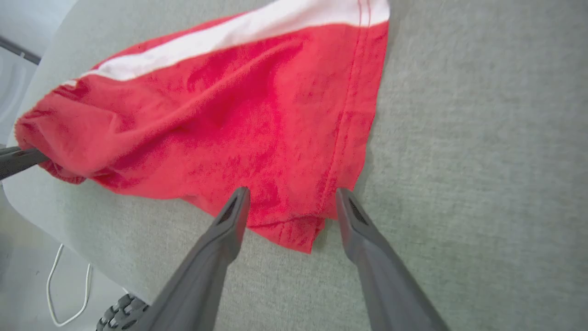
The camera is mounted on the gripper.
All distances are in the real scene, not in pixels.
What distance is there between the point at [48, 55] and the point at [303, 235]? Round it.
~52cm
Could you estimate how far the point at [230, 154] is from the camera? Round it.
~15cm
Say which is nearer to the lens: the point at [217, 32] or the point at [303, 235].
The point at [303, 235]
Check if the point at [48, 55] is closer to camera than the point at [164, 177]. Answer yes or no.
No
